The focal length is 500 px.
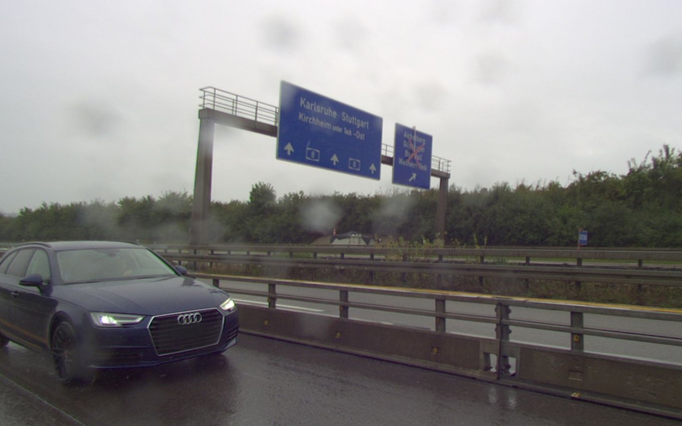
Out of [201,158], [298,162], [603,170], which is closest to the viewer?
[201,158]

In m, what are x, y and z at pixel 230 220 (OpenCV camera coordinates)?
(-14.11, 0.97, 65.26)

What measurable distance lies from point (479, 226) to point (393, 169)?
30.6 ft

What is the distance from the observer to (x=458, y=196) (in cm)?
4510

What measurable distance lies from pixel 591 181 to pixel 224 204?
5085 cm

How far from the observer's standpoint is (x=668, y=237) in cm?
3093

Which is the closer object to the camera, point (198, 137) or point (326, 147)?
point (198, 137)

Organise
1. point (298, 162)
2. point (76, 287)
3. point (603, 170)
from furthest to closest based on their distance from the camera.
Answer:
point (603, 170)
point (298, 162)
point (76, 287)

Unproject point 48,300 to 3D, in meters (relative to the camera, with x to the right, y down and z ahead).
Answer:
(-3.24, 0.95, 5.74)

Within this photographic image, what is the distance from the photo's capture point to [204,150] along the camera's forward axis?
2514 cm

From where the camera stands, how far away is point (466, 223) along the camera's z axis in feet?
133

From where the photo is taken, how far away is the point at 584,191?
37.0m

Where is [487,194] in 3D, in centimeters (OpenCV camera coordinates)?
(1259, -155, 4262)

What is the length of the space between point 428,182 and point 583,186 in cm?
1167

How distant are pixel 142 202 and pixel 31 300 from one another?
262 feet

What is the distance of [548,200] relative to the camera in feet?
122

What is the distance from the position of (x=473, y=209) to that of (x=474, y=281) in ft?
95.0

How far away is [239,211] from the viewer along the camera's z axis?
66.0 metres

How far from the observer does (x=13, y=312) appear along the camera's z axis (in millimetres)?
6370

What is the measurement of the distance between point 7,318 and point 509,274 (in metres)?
10.5

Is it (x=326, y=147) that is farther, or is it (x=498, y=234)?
(x=498, y=234)

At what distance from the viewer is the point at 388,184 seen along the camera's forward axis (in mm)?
33470

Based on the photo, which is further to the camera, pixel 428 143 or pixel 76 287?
pixel 428 143
